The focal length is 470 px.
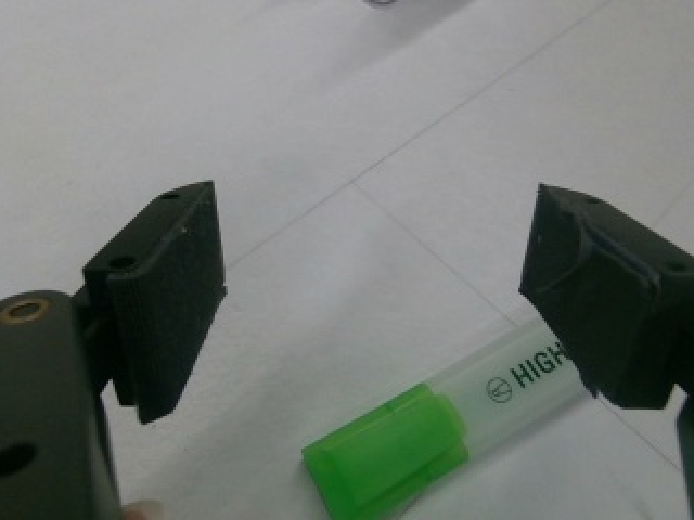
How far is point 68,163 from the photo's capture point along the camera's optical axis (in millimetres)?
187

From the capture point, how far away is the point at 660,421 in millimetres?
148

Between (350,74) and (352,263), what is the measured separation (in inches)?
3.85

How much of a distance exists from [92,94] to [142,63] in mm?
27

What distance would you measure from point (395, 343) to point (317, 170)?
0.254 ft

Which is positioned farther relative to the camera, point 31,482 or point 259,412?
point 259,412

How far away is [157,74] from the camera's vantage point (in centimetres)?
21.3

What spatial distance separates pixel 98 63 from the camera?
0.21 metres

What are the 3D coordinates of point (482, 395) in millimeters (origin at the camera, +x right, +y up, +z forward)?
(39, -39, 136)

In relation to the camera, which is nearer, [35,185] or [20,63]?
[35,185]

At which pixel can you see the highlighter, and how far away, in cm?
(426, 430), 13.1 cm

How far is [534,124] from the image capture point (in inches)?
8.10

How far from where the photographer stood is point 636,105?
21.7 cm

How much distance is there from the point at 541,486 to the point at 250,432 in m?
0.09

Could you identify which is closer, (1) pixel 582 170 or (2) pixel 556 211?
(2) pixel 556 211

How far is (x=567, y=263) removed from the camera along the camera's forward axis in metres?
0.10

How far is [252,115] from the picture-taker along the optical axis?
0.666ft

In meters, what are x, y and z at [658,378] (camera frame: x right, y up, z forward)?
(0.054, -0.020, 0.081)
